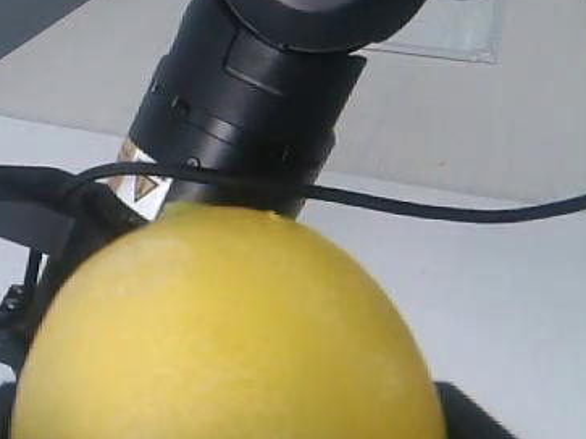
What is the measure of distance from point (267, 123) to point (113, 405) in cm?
19.6

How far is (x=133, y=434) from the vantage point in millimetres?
83

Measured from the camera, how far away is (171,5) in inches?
46.89

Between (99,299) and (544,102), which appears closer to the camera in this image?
(99,299)

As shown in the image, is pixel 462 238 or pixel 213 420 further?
pixel 462 238

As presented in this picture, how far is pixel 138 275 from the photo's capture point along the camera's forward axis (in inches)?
3.79

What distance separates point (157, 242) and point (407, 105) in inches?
32.83

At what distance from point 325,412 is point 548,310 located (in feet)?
1.774

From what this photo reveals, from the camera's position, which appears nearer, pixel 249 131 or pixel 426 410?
pixel 426 410

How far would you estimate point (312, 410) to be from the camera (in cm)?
8.7

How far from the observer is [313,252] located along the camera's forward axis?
0.341ft

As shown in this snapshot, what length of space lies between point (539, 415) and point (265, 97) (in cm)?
32.9

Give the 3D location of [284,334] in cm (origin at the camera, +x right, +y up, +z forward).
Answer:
(-0.1, -1.3, 9.0)

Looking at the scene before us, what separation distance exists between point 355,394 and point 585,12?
3.996ft

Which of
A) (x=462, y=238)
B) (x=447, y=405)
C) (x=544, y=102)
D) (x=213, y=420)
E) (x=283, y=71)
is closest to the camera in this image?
(x=213, y=420)

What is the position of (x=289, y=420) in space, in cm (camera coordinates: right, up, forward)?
(0.0, -2.2, 8.6)

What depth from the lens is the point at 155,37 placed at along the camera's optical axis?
107.0cm

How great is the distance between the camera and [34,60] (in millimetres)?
992

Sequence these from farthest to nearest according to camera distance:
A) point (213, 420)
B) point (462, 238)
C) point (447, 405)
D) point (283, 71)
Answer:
point (462, 238) > point (283, 71) > point (447, 405) > point (213, 420)

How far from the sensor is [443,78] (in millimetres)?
984

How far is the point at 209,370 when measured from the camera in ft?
0.282

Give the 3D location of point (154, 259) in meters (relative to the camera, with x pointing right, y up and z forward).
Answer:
(-0.017, -0.005, 0.098)

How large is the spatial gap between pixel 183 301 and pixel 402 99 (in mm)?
858
